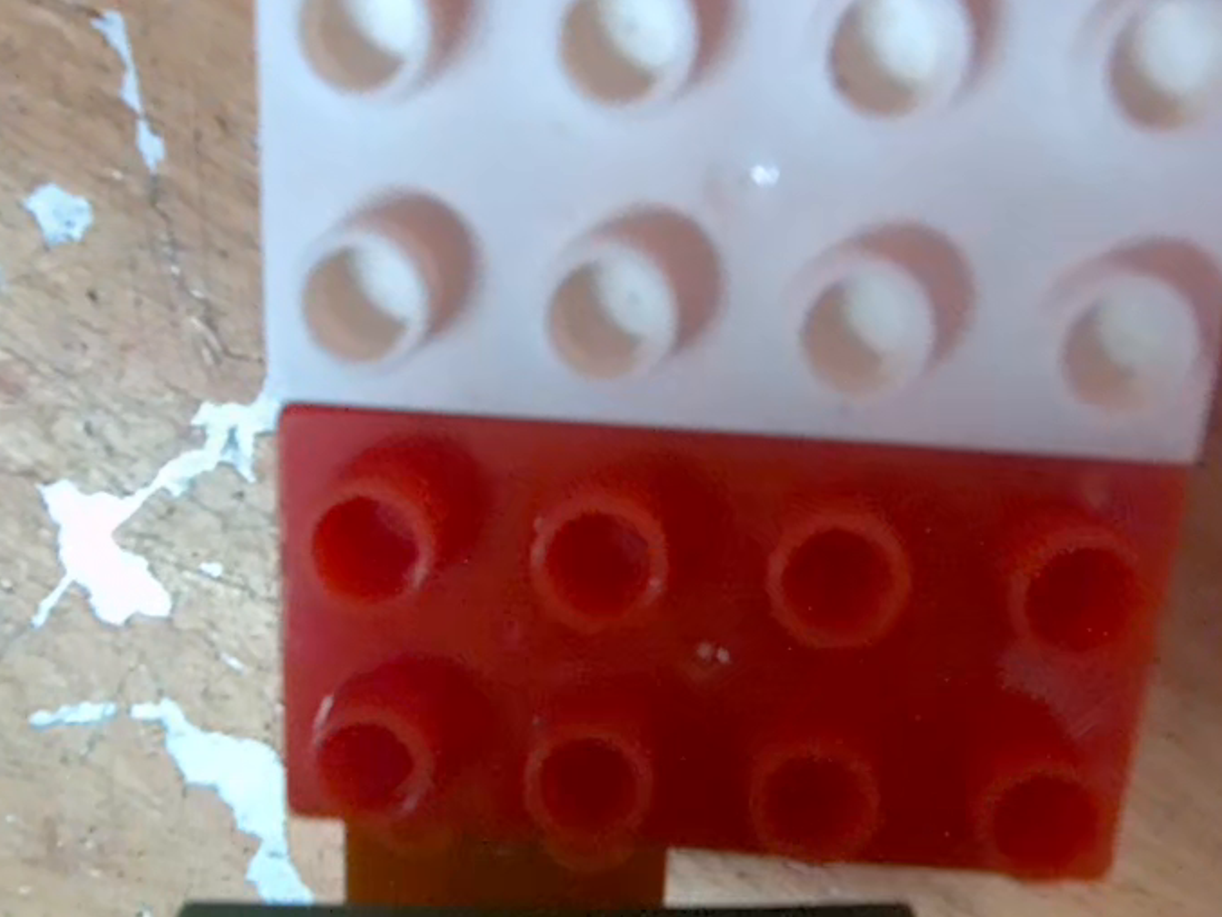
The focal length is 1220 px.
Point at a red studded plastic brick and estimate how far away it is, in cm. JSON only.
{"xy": [620, 638], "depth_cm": 8.8}
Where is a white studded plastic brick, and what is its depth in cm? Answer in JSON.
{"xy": [800, 172], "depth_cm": 8.1}
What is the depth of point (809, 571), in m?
0.085
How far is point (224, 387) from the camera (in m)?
0.129
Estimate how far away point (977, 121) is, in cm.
8.0
